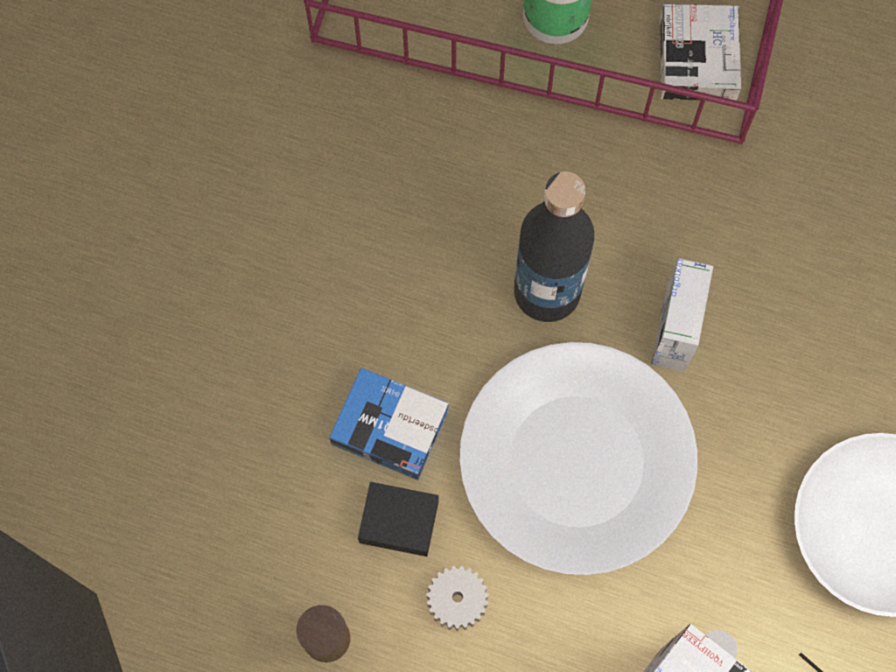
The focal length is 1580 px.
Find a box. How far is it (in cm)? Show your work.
Location: (682, 315)
Opposite edges: (662, 311), (703, 319)
Apparent size = √((703 - 662)² + (319 - 311)²) = 42 px
Real size ≈ 3.5 cm
Distance = focal length · real size / apparent size = 1580 · 3.5 / 42 = 131.7 cm
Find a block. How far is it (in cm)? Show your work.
Location: (398, 519)
Opposite edges: (363, 512), (433, 526)
Apparent size = √((433 - 363)² + (526 - 512)²) = 71 px
Real size ≈ 5.9 cm
Distance = focal length · real size / apparent size = 1580 · 5.9 / 71 = 131.3 cm
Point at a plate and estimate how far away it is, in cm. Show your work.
Location: (578, 458)
Opposite edges: (460, 458), (696, 458)
Apparent size = 696 - 460 = 236 px
Real size ≈ 20.0 cm
Distance = focal length · real size / apparent size = 1580 · 20.0 / 236 = 133.9 cm
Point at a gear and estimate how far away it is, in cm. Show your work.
Location: (451, 588)
Opposite edges: (427, 598), (487, 598)
Apparent size = 487 - 427 = 60 px
Real size ≈ 5.0 cm
Distance = focal length · real size / apparent size = 1580 · 5.0 / 60 = 131.7 cm
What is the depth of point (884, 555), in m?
1.332
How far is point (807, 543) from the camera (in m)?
1.317
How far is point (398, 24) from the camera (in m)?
1.403
